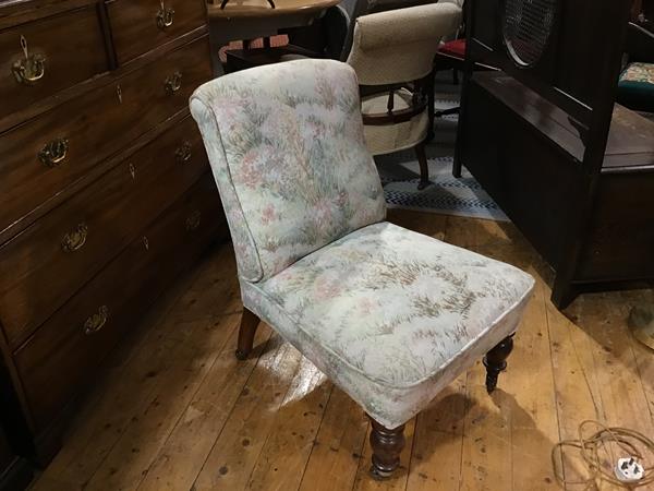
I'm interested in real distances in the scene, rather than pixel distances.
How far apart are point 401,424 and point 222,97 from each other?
2.70 ft

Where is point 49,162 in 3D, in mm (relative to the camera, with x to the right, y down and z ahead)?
(-598, -180, 1305)

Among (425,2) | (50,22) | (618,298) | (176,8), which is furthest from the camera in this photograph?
(425,2)

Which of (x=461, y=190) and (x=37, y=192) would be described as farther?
(x=461, y=190)

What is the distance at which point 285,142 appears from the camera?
147cm

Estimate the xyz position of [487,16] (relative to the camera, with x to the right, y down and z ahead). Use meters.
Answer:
(0.62, -0.88, 2.33)

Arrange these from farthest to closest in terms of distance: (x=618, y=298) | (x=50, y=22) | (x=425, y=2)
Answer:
(x=425, y=2), (x=618, y=298), (x=50, y=22)

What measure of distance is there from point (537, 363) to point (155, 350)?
45.2 inches

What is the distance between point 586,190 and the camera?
176 cm

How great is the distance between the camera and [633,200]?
5.85 ft

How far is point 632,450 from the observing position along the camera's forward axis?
4.96 feet

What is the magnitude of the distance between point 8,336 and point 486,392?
3.96 feet

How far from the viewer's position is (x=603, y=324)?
1.93 meters

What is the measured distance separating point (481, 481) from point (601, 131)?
97 cm

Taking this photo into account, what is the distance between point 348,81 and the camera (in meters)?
1.58

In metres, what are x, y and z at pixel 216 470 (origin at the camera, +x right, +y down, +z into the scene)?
(-0.27, 0.55, 1.47)

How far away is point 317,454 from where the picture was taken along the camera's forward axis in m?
1.51

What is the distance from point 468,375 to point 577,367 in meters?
0.33

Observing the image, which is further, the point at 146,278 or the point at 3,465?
the point at 146,278

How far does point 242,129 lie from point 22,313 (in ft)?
2.05

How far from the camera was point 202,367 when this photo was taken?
1789 millimetres

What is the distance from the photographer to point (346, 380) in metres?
1.30
